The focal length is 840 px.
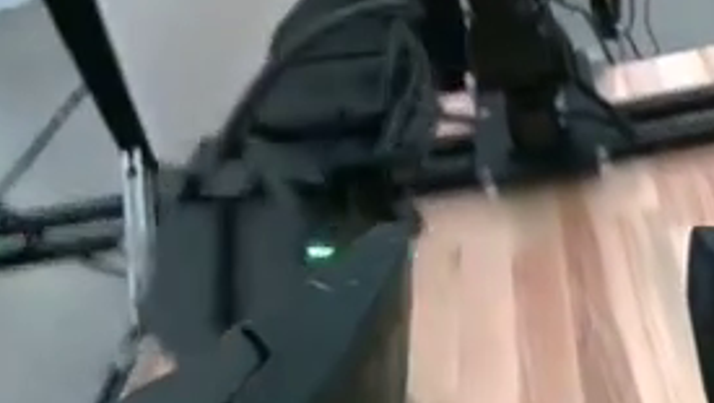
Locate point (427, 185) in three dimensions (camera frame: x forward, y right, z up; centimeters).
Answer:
(80.6, 6.9, 1.6)

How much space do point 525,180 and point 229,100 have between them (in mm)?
311

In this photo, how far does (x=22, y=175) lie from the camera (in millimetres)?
3066

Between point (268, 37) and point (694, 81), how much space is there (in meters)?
0.47

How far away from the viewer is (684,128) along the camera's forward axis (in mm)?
752

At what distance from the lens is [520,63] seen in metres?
0.71

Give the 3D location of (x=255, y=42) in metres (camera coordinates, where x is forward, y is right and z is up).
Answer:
(0.580, -0.067, 0.109)

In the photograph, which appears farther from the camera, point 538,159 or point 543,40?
point 538,159

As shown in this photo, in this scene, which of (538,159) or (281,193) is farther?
(538,159)

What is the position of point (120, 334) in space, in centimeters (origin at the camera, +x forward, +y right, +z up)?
(84.2, -21.7, -12.1)

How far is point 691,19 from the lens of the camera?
8.679 feet

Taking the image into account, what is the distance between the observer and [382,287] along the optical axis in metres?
0.09

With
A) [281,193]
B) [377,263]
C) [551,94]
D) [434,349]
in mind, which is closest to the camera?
[377,263]

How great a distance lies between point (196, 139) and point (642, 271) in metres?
0.35

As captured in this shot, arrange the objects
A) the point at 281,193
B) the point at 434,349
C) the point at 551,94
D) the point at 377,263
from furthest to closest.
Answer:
the point at 551,94, the point at 434,349, the point at 281,193, the point at 377,263

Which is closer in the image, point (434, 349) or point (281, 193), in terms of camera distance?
point (281, 193)

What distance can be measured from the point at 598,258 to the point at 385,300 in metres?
0.62

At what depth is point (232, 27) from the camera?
0.57 metres

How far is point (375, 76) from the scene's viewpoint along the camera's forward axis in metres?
0.35

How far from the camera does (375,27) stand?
14.43 inches

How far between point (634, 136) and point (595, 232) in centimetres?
12.1

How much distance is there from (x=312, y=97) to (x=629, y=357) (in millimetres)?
345

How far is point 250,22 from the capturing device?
1.871 ft
